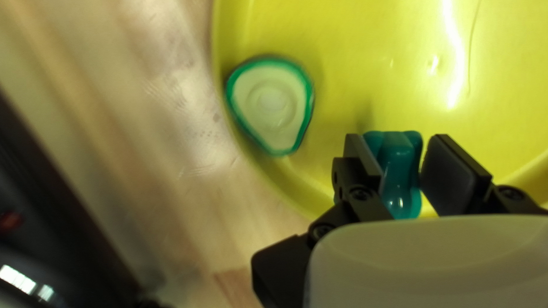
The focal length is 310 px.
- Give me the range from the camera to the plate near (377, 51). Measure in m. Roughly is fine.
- 0.18 m
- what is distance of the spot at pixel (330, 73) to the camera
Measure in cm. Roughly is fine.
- 18 cm
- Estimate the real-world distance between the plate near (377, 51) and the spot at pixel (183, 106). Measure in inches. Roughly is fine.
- 5 in
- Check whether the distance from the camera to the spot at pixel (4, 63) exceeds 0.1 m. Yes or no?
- yes
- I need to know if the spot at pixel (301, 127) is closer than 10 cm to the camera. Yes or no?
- no
